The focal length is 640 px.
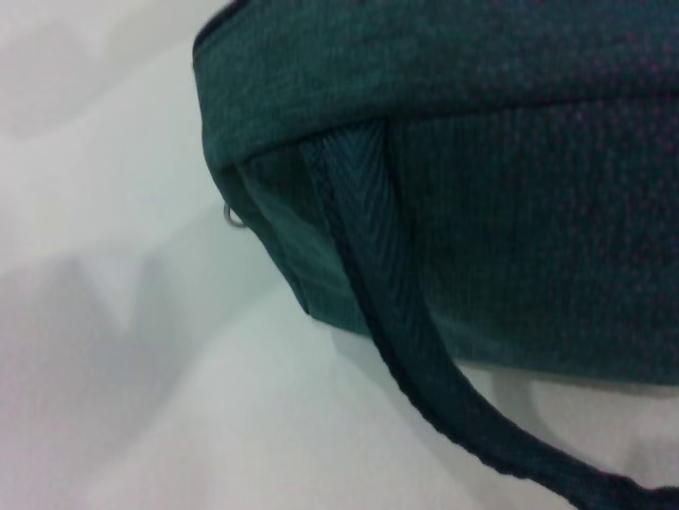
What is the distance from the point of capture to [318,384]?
0.287 metres

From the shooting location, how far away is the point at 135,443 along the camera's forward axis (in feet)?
0.932

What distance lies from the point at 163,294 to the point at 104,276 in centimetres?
3.8

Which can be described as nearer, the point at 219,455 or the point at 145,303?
the point at 219,455

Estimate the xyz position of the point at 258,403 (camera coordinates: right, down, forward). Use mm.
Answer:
(-39, 65, 286)

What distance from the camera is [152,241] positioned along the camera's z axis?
1.166 feet

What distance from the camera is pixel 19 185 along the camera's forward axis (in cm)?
39.7

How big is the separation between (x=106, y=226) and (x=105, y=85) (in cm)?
12.5

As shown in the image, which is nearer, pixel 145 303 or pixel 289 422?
pixel 289 422

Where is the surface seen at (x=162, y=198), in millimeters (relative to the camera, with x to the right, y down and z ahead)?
(-107, -34, 375)

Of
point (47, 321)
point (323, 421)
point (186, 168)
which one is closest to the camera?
point (323, 421)

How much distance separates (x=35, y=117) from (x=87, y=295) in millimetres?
163

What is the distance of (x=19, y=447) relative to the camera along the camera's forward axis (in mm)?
289

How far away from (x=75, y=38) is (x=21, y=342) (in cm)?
25.4

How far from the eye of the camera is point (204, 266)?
0.340 m

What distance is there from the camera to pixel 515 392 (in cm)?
27.3

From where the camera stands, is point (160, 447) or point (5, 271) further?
point (5, 271)

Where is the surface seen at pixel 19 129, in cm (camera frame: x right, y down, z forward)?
(-21.5, -8.4, 42.7)

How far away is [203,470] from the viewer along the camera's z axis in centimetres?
27.4

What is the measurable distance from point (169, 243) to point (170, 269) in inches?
0.72

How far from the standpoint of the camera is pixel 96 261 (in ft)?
1.154

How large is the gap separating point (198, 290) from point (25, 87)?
0.763 feet

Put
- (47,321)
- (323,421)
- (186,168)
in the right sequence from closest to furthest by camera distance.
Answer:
(323,421)
(47,321)
(186,168)
